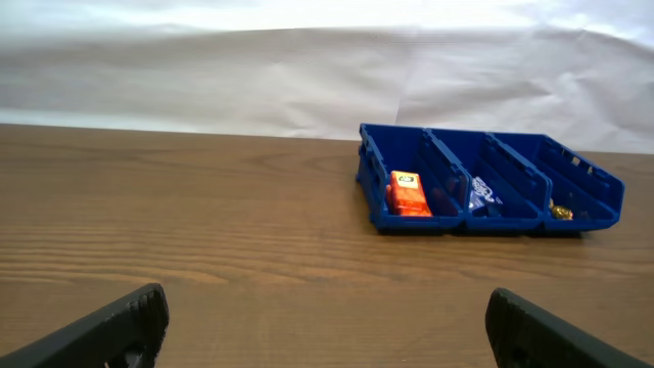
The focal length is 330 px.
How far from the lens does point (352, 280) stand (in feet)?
1.087

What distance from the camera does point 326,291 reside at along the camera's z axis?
0.317 metres

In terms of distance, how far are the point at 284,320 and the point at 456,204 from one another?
0.233 meters

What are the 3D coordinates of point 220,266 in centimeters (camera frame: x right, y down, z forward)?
(-10.0, 8.2, 33.3)

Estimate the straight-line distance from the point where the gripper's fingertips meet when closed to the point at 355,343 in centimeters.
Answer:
20.1

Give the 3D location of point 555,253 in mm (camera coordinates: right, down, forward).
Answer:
(284, 82, 395)

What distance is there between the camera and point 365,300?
0.312m

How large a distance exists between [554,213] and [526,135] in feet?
0.422

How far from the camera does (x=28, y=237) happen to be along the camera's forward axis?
0.342 metres

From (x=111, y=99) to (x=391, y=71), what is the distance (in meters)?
0.485

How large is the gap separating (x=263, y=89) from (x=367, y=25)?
20.1cm

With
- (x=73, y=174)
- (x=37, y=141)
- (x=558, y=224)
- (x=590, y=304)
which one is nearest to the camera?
(x=590, y=304)

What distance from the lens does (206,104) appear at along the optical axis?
0.582 meters

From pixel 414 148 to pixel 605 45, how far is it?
411 mm

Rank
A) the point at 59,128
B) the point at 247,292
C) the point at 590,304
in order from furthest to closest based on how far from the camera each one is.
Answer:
the point at 59,128
the point at 590,304
the point at 247,292

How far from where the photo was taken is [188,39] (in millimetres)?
522

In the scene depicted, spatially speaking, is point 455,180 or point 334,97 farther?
point 334,97

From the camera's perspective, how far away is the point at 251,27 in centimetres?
51.8

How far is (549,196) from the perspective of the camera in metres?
0.384

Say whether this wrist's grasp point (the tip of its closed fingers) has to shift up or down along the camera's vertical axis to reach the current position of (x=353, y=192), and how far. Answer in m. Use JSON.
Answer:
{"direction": "up", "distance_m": 0.025}

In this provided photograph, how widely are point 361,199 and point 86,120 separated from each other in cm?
50.7

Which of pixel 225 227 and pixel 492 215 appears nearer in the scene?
pixel 225 227

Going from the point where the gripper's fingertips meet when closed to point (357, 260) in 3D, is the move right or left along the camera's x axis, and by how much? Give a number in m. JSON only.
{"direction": "right", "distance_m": 0.040}

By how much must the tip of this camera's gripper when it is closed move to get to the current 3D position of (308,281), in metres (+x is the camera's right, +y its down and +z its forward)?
(-0.012, 0.059, 0.229)

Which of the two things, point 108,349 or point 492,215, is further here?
point 492,215

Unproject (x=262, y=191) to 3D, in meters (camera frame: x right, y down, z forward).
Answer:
(-0.080, 0.009, 0.458)

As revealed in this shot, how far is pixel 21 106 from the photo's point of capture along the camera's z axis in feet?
1.852
